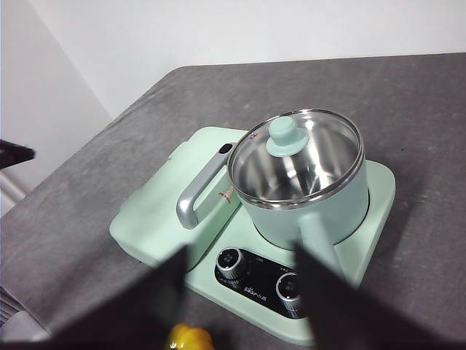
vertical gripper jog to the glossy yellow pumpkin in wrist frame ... Down 22.8 cm.
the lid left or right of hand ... Right.
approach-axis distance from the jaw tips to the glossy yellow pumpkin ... 17.1 cm.
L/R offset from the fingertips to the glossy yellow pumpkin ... Left 6.0 cm.
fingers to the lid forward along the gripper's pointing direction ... 24.0 cm.
